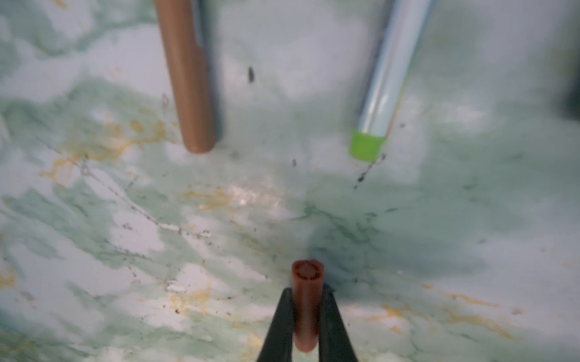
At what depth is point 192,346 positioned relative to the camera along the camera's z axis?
135mm

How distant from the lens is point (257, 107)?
0.234 feet

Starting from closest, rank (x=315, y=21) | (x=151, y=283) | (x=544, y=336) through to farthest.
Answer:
(x=315, y=21) → (x=544, y=336) → (x=151, y=283)

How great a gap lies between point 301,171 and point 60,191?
0.12 meters

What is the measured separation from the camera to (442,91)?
57 millimetres

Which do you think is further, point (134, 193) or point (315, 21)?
point (134, 193)

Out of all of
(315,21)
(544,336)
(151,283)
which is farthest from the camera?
(151,283)

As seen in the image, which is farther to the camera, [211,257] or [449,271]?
[211,257]

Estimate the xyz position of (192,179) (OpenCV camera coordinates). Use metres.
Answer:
(-0.038, -0.001, 0.089)

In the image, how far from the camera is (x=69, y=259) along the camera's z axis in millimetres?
128

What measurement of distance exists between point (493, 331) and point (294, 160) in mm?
103

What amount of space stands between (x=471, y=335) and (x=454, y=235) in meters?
0.05

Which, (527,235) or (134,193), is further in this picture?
(134,193)

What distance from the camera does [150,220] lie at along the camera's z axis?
0.336 ft

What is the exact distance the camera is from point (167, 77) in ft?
0.24

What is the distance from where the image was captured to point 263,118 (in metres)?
0.07

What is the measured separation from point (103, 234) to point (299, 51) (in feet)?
0.41

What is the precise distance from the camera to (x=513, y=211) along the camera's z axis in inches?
2.56

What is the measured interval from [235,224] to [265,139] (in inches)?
1.48

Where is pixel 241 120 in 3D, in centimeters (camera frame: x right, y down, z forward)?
(-1.6, -1.9, 7.4)

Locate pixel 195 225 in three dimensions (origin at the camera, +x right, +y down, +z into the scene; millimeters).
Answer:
(-41, 18, 98)

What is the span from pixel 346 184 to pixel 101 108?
9.6 centimetres

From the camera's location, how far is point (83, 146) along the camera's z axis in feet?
0.31
